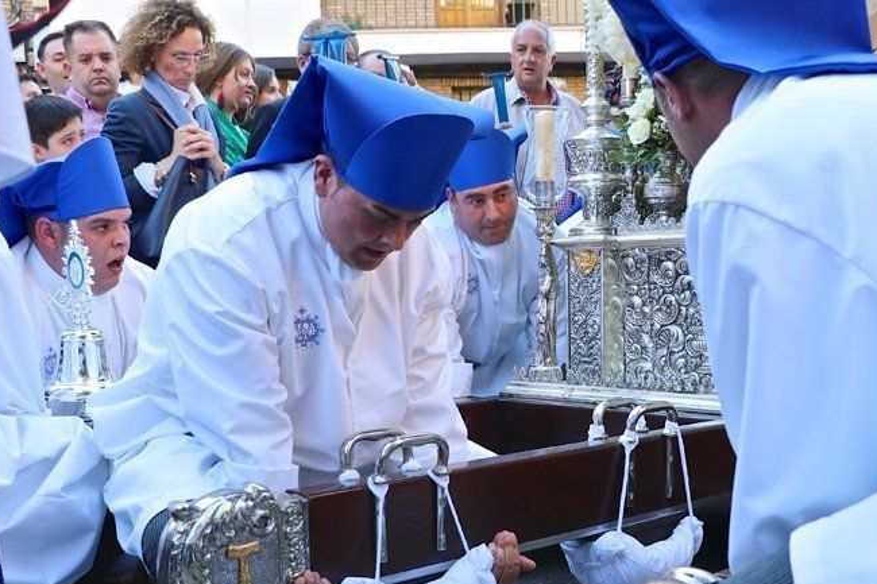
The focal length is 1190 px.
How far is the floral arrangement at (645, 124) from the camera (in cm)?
422.7
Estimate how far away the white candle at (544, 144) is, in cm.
436.7
